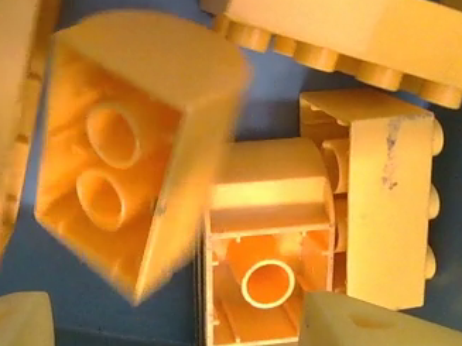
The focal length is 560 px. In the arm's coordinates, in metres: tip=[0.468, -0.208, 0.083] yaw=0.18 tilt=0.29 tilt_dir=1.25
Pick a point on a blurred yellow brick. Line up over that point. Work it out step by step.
Blurred yellow brick: at (133, 157)
Where the gripper would land: (163, 274)
Offset right in the picture ≈ -0.006 m
Offset up in the picture ≈ 0.025 m
Picture right, in the arm's axes = (cos(yaw), sin(yaw)) = (cos(0.18), sin(0.18)) = (0.984, 0.179)
Picture up, in the arm's axes = (-sin(yaw), cos(yaw)) = (-0.179, 0.984)
Move = offset right · picture right + offset up · picture up = -0.006 · (0.984, 0.179) + 0.025 · (-0.179, 0.984) = (-0.010, 0.024) m
Target = tip + move = (0.468, -0.208) + (-0.010, 0.024) = (0.458, -0.184) m
Length of the move = √((-0.010)² + 0.024²) = 0.026 m
Already lined up (within 0.02 m)? 0.026 ≥ 0.02, so no
